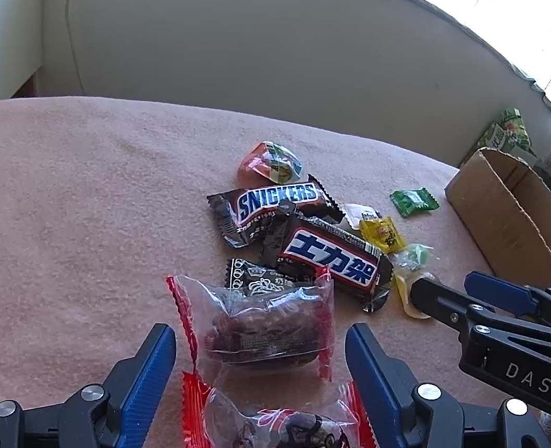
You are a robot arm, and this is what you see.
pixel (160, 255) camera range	15.7 centimeters
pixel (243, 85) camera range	63.4 centimeters
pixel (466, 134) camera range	82.5 centimeters
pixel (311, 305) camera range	12.6 centimeters
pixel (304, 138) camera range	27.2 centimeters
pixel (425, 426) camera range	6.2 centimeters
